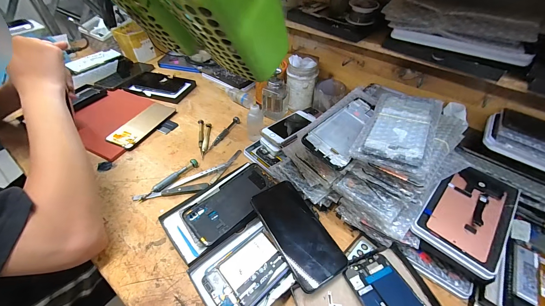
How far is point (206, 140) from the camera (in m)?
0.540
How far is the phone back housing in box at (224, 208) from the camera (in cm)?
40.4
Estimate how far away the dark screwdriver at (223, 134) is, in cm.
56.0
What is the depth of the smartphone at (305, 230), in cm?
34.7
